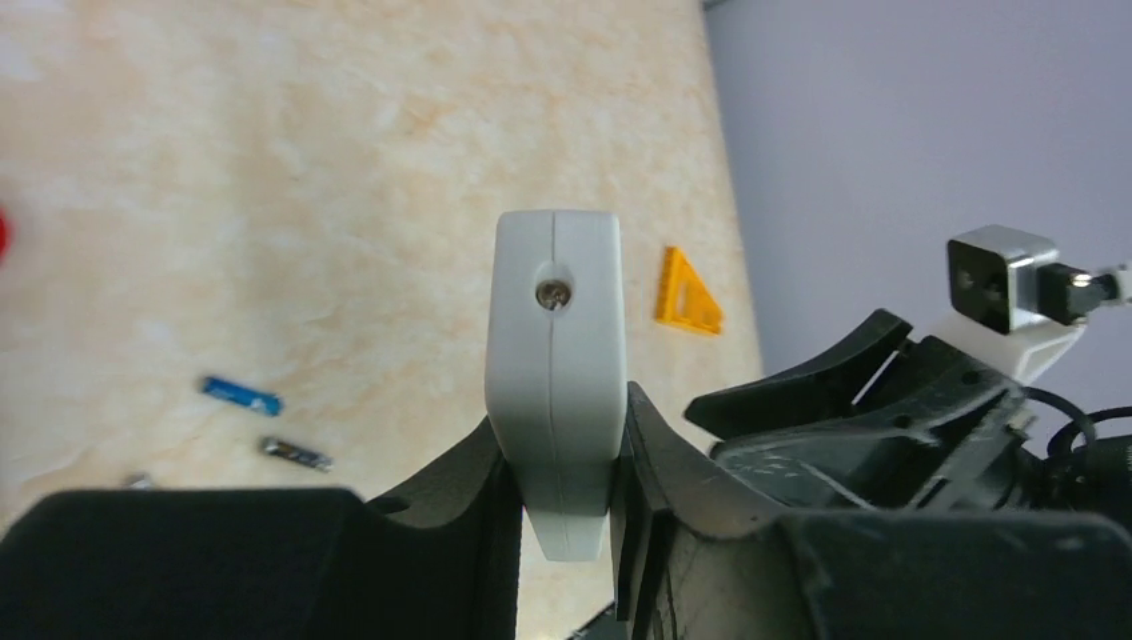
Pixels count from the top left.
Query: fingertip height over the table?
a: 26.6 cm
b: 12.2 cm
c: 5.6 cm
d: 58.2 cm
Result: a
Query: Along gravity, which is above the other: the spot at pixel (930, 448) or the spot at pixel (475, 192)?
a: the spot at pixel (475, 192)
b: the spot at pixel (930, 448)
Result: b
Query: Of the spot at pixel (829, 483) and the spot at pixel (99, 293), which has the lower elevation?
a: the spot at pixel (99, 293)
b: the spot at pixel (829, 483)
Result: a
